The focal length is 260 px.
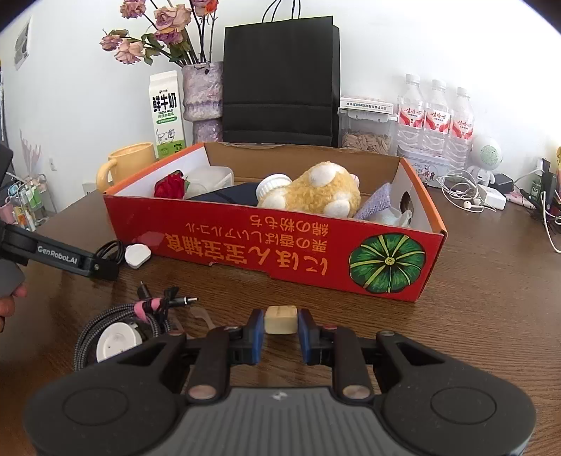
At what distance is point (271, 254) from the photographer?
21.1cm

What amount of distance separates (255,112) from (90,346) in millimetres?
527

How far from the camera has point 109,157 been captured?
0.397 m

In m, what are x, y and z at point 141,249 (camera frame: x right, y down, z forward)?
(-0.145, 0.020, 0.246)

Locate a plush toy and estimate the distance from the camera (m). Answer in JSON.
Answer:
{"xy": [316, 193], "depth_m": 0.219}

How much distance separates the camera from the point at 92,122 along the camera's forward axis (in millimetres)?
852

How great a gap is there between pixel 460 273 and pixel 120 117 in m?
1.085

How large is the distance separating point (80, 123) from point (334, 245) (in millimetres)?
1291

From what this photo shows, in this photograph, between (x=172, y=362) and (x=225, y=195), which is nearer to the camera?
(x=172, y=362)

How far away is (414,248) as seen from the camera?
17.1 cm

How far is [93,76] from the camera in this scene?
0.738 meters

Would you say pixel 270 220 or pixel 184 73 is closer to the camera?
pixel 270 220

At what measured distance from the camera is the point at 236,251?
0.720 ft

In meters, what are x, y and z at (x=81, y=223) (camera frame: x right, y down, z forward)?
(-0.324, -0.017, 0.338)

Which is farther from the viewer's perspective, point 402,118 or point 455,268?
point 402,118

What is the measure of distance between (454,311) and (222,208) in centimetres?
21.8

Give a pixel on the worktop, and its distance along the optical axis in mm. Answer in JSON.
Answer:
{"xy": [492, 281], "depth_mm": 216}

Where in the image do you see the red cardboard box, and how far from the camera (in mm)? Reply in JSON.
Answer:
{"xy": [245, 246], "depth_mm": 214}

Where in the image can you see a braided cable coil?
(84, 337)

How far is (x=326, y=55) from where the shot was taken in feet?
1.385

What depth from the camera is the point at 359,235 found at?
179mm
